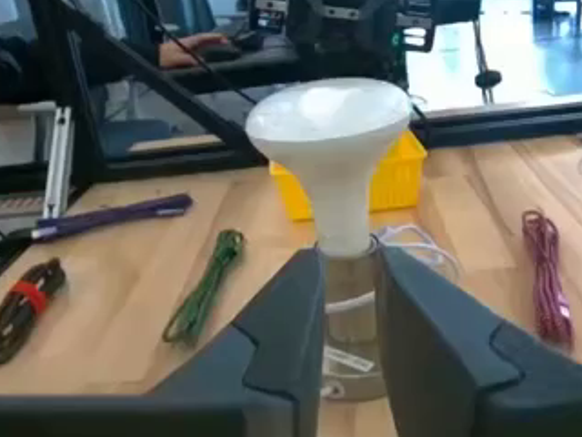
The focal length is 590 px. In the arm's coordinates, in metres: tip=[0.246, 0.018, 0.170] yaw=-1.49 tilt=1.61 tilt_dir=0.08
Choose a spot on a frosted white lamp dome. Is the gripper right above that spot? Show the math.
Frosted white lamp dome: pixel (326, 124)
Going straight down, the gripper lands: below the picture
Offset right in the picture ≈ 0.001 m
Offset up in the picture ≈ 0.202 m
Picture right, in the arm's axes = (cos(yaw), sin(yaw)) = (cos(-1.49), sin(-1.49)) = (0.081, -0.997)
Picture up, in the arm's axes = (-sin(yaw), cos(yaw)) = (0.997, 0.081)
Move = offset right × picture right + offset up × picture up = 0.001 × (0.081, -0.997) + 0.202 × (0.997, 0.081) = (0.201, 0.015) m
New position = tip + move = (0.246, 0.018) + (0.201, 0.015) = (0.447, 0.033) m
Length of the move = √(0.201² + 0.015²) = 0.202 m
Lined up (within 0.02 m)? 0.202 ≥ 0.02, so no
